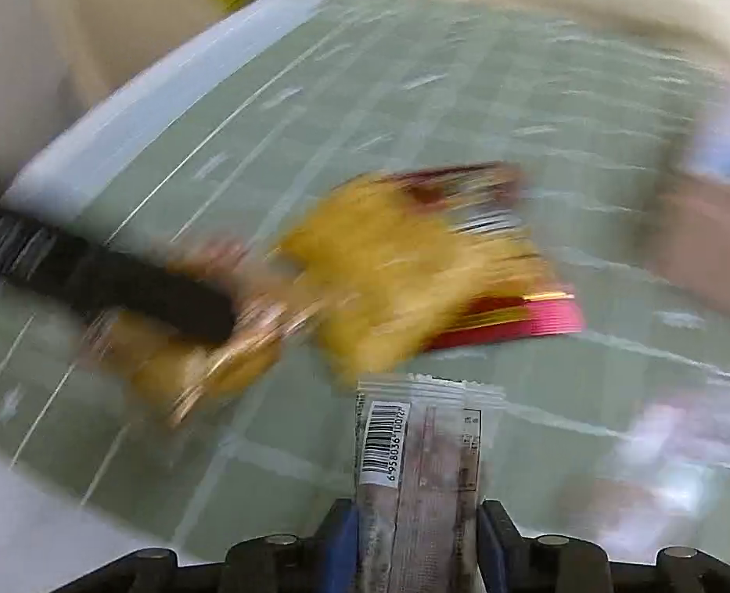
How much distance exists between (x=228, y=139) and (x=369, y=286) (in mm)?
208

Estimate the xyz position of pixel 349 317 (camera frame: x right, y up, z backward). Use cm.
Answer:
(-0.6, -0.8, -23.9)

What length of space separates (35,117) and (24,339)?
6.575 ft

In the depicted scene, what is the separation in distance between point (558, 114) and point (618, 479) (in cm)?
28.1

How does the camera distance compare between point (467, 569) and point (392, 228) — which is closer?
point (467, 569)

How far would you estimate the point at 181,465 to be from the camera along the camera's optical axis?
0.21m

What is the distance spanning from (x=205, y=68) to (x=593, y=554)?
523 millimetres

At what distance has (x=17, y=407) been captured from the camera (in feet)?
0.80

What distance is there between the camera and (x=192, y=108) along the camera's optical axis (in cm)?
43.7

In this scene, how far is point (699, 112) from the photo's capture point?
0.40 m

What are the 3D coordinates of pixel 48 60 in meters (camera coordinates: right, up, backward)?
(-1.178, 0.909, -1.817)

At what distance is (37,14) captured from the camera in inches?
66.85

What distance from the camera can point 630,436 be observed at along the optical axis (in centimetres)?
20.7

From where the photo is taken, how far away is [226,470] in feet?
0.70

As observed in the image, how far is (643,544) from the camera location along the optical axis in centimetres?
17.5

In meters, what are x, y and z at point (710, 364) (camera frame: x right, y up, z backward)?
(0.155, -0.027, -0.229)

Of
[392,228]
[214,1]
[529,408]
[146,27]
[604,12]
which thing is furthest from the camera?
[214,1]

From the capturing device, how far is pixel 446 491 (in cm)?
12.1

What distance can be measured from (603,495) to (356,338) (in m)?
0.11

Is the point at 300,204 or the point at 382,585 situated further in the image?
the point at 300,204

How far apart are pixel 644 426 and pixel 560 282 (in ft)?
0.28

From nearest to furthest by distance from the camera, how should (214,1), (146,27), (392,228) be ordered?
(392,228) < (146,27) < (214,1)
